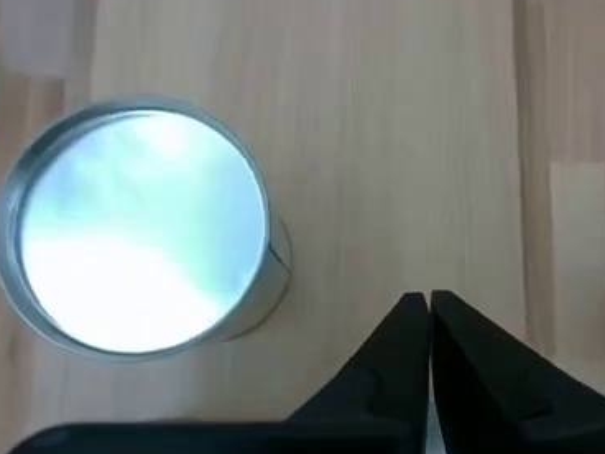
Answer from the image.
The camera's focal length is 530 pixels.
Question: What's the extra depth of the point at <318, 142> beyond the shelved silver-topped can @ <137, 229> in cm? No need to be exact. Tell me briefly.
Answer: by 10 centimetres

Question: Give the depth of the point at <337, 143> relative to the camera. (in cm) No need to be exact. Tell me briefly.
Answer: Estimated at 24 centimetres.

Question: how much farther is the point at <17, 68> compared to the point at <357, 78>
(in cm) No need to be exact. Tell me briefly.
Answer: 6 centimetres more distance.

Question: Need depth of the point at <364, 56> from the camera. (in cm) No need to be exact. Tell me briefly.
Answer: Estimated at 25 centimetres.

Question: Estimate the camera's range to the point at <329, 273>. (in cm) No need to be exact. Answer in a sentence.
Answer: The point at <329, 273> sits about 23 centimetres away.

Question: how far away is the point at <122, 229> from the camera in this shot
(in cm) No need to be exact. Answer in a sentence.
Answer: It's 14 centimetres away.

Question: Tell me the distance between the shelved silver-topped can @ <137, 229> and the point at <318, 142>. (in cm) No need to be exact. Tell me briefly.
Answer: Approximately 12 centimetres.

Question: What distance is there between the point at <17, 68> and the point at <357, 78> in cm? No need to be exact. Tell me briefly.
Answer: About 18 centimetres apart.

